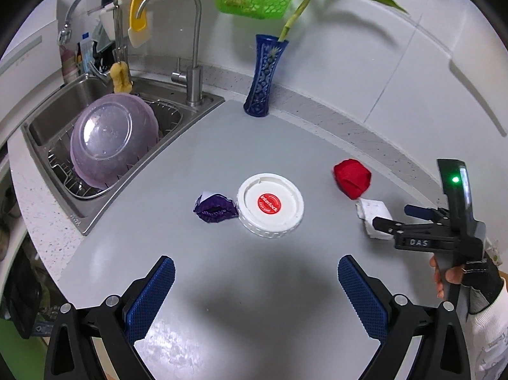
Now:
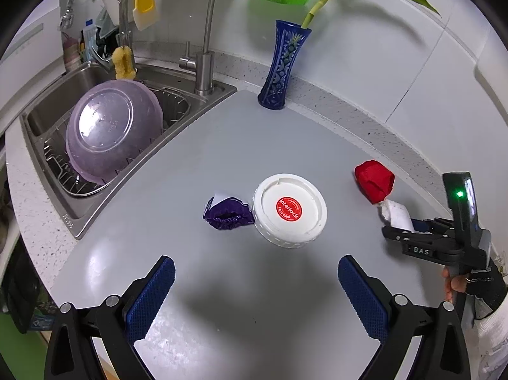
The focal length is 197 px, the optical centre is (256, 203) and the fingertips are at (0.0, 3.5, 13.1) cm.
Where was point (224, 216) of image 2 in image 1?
[211, 210]
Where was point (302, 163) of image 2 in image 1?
[284, 164]
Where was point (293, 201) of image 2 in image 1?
[273, 197]
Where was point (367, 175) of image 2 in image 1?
[344, 174]
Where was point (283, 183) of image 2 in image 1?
[264, 181]
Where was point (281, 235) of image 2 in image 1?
[261, 226]
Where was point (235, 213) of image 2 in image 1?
[220, 208]
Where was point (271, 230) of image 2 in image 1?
[253, 222]
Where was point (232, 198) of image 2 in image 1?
[217, 194]
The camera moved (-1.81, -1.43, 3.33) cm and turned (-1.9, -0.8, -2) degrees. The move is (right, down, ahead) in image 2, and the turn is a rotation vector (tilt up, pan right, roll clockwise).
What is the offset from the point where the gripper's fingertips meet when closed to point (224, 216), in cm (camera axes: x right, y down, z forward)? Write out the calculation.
Match in image 1: (211, 210)
Lens distortion: small
Corrected for the turn = (211, 210) rotated by (1.9, 0.8, 2) degrees = (214, 202)
Parallax in y = 202 - 216 = -14 px
Pixels from centre = 202 - 203 = -1 px
Depth = (focal length * move down - pixels from centre * move ahead) / parallax = (197 * (-1.43) - (-1) * 3.33) / (-14) = (-281.71 - (-3.33)) / (-14) = -278.38 / (-14) = 19.9 cm
Right of the camera = (x - centre x) * depth / focal length = (224 - 256) * 19.9 / 197 = -3.2 cm
Down from the camera = (y - centre y) * depth / focal length = (216 - 203) * 19.9 / 197 = 1.3 cm
Offset = (right, down, depth) - fingertips = (-3.2, 1.3, 19.9) - (0.0, 3.5, 13.1) = (-3.2, -2.2, 6.8) cm
Between the fingers? no
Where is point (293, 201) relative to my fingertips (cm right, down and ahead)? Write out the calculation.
Match in image 1: (273, 197)
Lens distortion: small
Corrected for the turn = (273, 197) rotated by (1.9, 0.8, 2) degrees = (276, 191)
Parallax in x = 276 - 293 = -17 px
Pixels from centre = 276 - 256 = 20 px
Depth = (focal length * move right - pixels from centre * move ahead) / parallax = (197 * (-1.81) - 20 * 3.33) / (-17) = (-356.57 - 66.6) / (-17) = -423.17 / (-17) = 24.9 cm
Right of the camera = (x - centre x) * depth / focal length = (293 - 256) * 24.9 / 197 = 4.7 cm
Down from the camera = (y - centre y) * depth / focal length = (201 - 203) * 24.9 / 197 = -0.3 cm
Offset = (right, down, depth) - fingertips = (4.7, -0.3, 24.9) - (0.0, 3.5, 13.1) = (4.7, -3.8, 11.8) cm
Between the fingers? no
